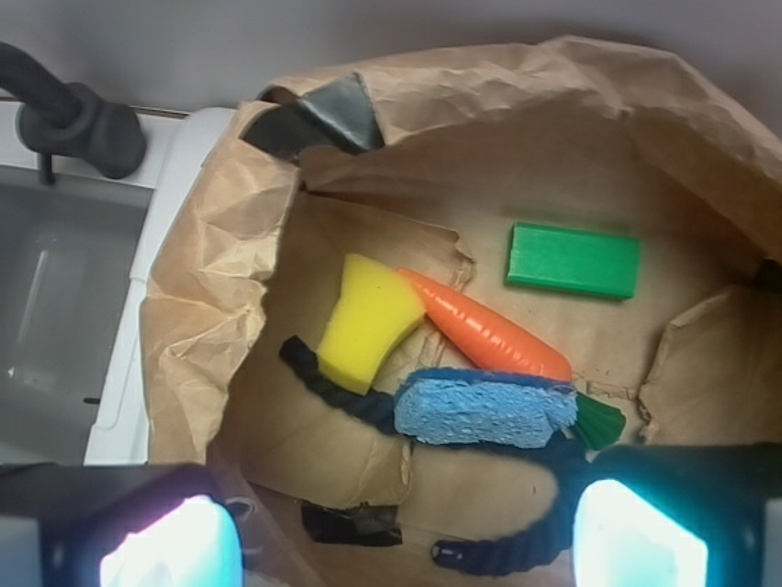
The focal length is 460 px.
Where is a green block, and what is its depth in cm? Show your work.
Location: (572, 260)
Edge pixels: (508, 252), (639, 271)
Span in pixels = sqrt((639 - 508)^2 + (271 - 252)^2) = 132 px
Physical span ≈ 6.3 cm
Distance from the camera = focal length * physical span / span in pixels = 460 * 6.3 / 132 = 22.0 cm
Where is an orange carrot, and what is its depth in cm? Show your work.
Location: (489, 327)
Edge pixels: (464, 356), (492, 310)
Span in pixels = sqrt((492 - 464)^2 + (356 - 310)^2) = 54 px
Physical span ≈ 2.5 cm
Distance from the camera = focal length * physical span / span in pixels = 460 * 2.5 / 54 = 21.3 cm
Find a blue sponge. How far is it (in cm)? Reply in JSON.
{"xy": [486, 408], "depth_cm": 18.4}
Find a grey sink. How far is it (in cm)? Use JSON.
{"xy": [34, 312], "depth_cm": 33.9}
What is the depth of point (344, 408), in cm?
22.6
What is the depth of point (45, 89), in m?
0.21
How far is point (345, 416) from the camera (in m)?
0.23
